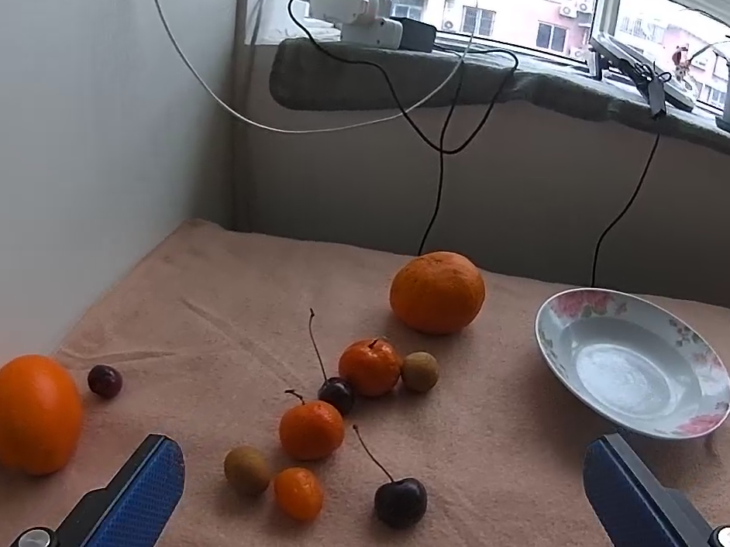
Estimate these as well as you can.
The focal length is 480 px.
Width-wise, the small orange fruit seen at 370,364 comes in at 3.9 centimeters.
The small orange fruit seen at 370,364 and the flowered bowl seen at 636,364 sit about 23.1 centimeters from each other.
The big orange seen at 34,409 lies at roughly 20.2 centimeters from the camera.
